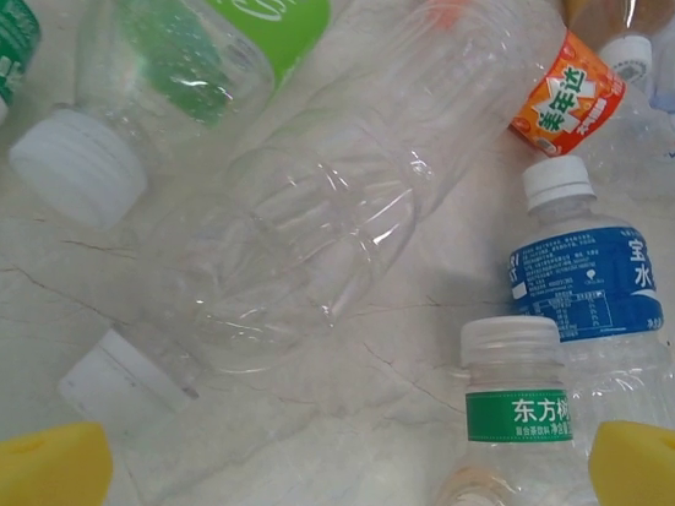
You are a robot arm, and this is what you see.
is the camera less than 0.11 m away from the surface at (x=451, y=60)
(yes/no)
no
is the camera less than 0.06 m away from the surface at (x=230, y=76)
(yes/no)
no
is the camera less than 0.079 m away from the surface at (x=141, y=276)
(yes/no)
no
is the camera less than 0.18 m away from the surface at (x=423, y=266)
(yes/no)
no
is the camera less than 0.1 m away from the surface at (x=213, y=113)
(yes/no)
no
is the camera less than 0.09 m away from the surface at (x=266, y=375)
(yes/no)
no
